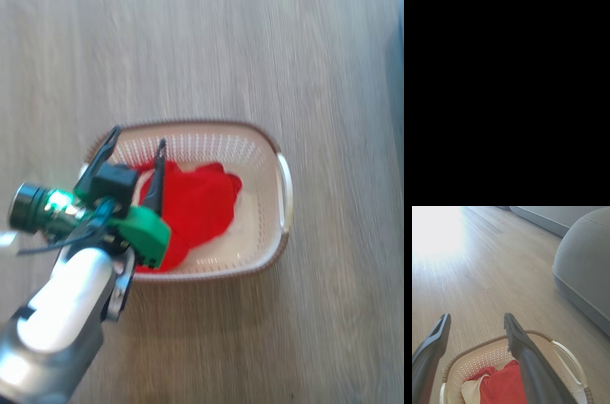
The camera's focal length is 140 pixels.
- Please report the distance between the lens and the basket at (482,358).
- 38.2 centimetres
- Along the viewing direction, how far away is the clothing at (499,385)?
- 36.5 centimetres
- Depth of the point at (607,245) from the viewer?
- 41.7 centimetres
